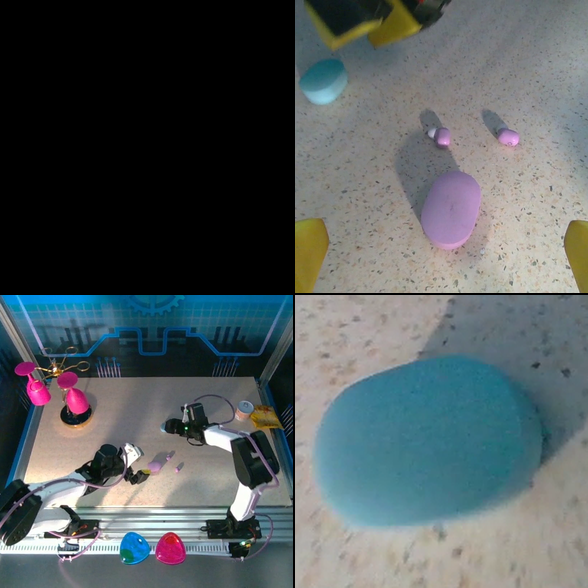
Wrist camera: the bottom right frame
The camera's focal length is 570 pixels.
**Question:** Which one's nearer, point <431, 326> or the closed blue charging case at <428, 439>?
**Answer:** the closed blue charging case at <428, 439>

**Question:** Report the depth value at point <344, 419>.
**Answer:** 0.149 metres

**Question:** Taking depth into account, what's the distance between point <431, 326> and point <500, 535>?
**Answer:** 0.065 metres

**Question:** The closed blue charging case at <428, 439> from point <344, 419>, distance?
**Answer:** 0.027 metres

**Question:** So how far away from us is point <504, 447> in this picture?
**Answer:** 0.128 metres

